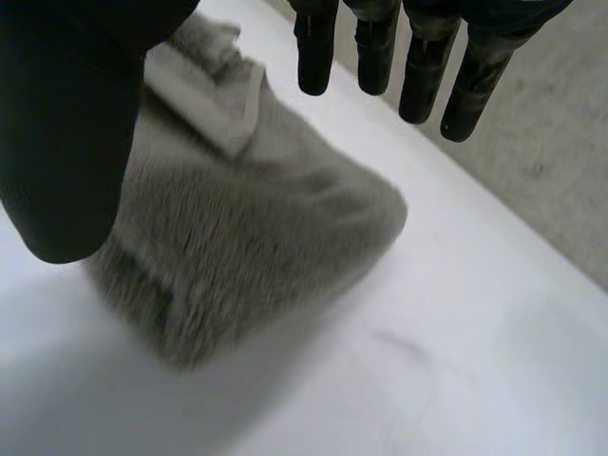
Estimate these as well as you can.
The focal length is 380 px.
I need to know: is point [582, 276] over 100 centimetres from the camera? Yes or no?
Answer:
no
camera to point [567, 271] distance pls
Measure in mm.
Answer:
about 525 millimetres
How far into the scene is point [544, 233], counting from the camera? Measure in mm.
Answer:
about 597 millimetres
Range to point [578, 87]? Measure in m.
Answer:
about 0.54 metres
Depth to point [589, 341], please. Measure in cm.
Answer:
about 37 centimetres
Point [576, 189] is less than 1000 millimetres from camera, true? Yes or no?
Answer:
yes
